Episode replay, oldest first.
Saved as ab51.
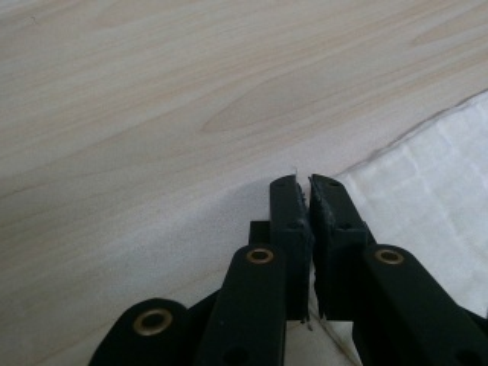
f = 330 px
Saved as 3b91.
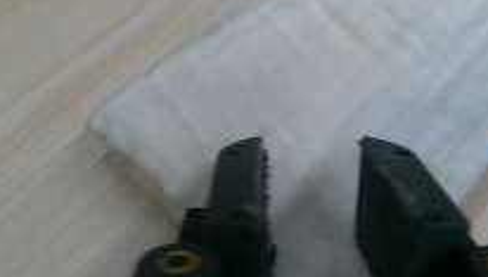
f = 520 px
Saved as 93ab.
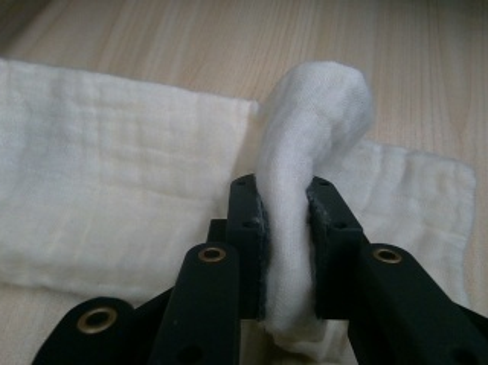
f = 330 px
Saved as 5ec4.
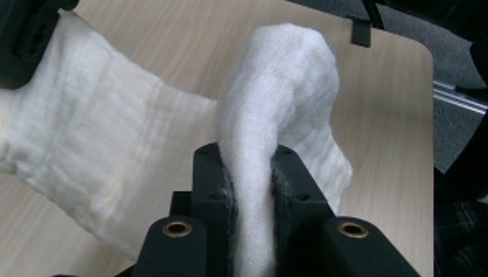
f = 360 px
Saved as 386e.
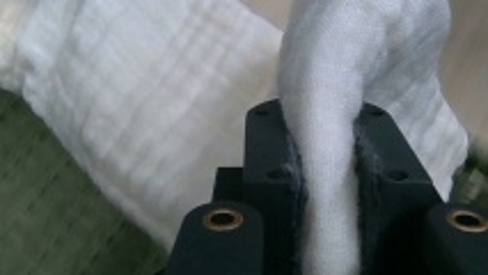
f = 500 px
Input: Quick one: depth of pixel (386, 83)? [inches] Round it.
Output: Along the camera's viewing axis, pixel (386, 83) is 4 inches out.
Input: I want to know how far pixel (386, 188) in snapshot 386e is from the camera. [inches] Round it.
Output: Along the camera's viewing axis, pixel (386, 188) in snapshot 386e is 3 inches out.
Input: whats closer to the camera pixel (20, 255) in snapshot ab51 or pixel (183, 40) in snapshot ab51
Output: Weighing pixel (20, 255) in snapshot ab51 against pixel (183, 40) in snapshot ab51 for camera distance, the nearer is pixel (20, 255) in snapshot ab51.
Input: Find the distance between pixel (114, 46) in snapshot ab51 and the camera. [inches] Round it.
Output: The camera sees pixel (114, 46) in snapshot ab51 at a depth of 6 inches.
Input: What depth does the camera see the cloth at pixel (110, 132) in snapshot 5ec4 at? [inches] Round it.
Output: The depth of the cloth at pixel (110, 132) in snapshot 5ec4 is 5 inches.
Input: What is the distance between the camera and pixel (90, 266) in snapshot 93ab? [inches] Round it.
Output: From the lens, pixel (90, 266) in snapshot 93ab is about 3 inches away.
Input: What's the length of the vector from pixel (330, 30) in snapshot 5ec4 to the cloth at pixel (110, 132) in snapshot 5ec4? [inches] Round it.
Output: The estimated distance from the cloth at pixel (110, 132) in snapshot 5ec4 to pixel (330, 30) in snapshot 5ec4 is 14 inches.
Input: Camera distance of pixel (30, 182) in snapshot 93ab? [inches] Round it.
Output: From where the picture was taken, pixel (30, 182) in snapshot 93ab is about 4 inches away.
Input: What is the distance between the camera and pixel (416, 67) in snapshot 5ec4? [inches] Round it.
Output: Pixel (416, 67) in snapshot 5ec4 sits 16 inches from the camera.
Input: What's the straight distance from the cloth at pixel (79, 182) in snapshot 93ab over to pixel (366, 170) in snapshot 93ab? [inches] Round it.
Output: As the crow flies, the cloth at pixel (79, 182) in snapshot 93ab to pixel (366, 170) in snapshot 93ab is 4 inches.
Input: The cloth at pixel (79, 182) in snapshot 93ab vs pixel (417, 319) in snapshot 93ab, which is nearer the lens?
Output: From the camera's viewpoint, the closer of the cloth at pixel (79, 182) in snapshot 93ab and pixel (417, 319) in snapshot 93ab is pixel (417, 319) in snapshot 93ab.
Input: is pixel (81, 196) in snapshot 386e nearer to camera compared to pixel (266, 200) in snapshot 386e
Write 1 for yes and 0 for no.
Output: 0
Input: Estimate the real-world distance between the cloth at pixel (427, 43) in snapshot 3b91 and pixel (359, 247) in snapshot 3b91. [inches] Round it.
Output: As the crow flies, the cloth at pixel (427, 43) in snapshot 3b91 to pixel (359, 247) in snapshot 3b91 is 3 inches.
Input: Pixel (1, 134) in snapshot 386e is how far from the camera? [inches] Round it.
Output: The camera sees pixel (1, 134) in snapshot 386e at a depth of 12 inches.
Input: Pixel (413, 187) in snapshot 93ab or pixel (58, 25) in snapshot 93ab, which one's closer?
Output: For pixel (58, 25) in snapshot 93ab versus pixel (413, 187) in snapshot 93ab, closer to the camera is pixel (413, 187) in snapshot 93ab.
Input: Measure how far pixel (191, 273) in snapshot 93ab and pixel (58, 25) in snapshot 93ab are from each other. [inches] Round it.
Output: Straight-line distance, pixel (191, 273) in snapshot 93ab to pixel (58, 25) in snapshot 93ab: 6 inches.
